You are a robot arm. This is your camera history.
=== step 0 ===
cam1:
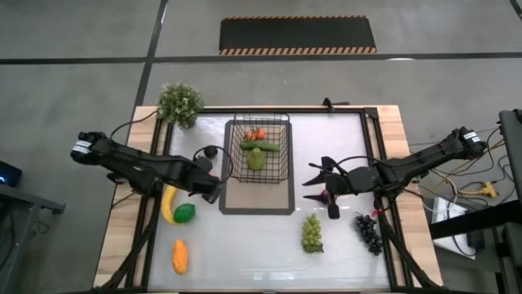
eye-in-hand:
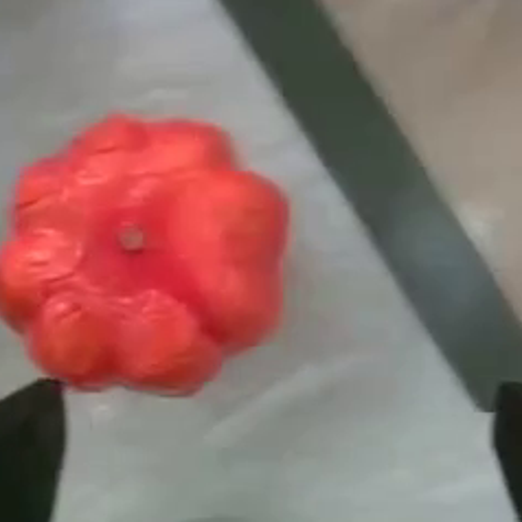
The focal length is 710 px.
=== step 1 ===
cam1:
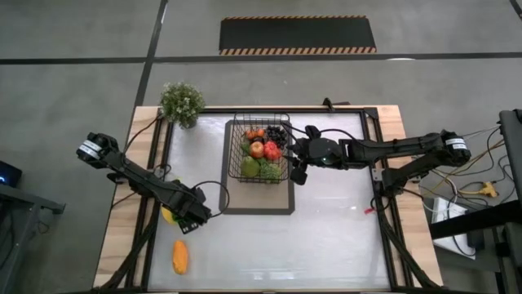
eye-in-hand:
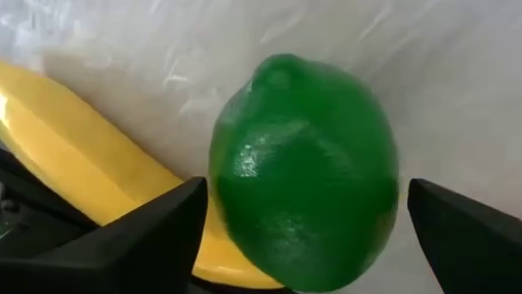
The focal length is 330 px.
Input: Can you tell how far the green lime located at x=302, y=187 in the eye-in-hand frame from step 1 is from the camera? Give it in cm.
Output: The distance between the lens and the green lime located at x=302, y=187 in the eye-in-hand frame from step 1 is 9.7 cm.
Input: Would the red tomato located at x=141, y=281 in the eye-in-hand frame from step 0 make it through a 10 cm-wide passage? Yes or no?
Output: yes
